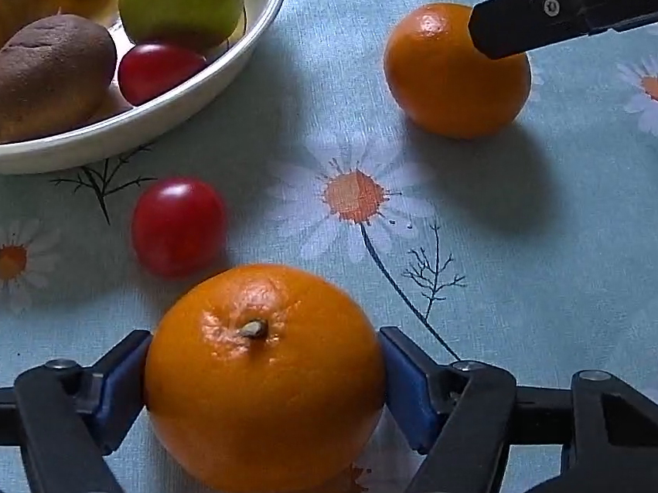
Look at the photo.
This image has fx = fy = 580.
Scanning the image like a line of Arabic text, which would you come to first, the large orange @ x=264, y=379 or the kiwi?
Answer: The large orange
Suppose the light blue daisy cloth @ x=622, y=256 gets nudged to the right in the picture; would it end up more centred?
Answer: No
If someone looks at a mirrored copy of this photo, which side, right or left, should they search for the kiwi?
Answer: Right
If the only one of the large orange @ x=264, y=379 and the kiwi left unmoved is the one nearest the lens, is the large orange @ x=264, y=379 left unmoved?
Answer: Yes
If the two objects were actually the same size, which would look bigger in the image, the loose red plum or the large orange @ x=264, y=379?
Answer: The large orange
